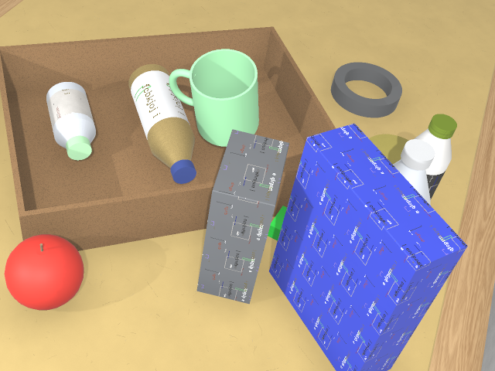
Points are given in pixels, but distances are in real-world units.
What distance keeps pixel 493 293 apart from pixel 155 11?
1.173m

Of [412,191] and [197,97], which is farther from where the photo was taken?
[197,97]

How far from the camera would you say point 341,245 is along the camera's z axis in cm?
61.6

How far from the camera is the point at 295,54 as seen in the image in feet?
3.553

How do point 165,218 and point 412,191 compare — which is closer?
point 412,191

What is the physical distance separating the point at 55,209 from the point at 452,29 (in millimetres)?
839

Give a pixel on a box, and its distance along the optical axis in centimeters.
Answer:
(240, 215), 63.3 centimeters

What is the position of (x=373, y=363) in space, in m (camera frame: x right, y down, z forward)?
(0.126, 0.178, 0.656)

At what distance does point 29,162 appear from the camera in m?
0.831

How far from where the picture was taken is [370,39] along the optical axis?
114.7cm

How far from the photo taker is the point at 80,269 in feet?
2.220

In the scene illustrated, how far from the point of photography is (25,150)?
84.4 cm

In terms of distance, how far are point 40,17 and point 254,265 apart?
0.613 m

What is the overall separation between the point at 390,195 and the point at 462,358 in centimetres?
115.7

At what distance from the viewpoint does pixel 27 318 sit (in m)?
0.685

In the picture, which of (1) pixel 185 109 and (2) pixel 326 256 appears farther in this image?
(1) pixel 185 109

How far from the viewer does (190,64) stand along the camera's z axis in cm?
98.6

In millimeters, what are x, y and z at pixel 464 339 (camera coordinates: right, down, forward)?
(537, 382, 1623)
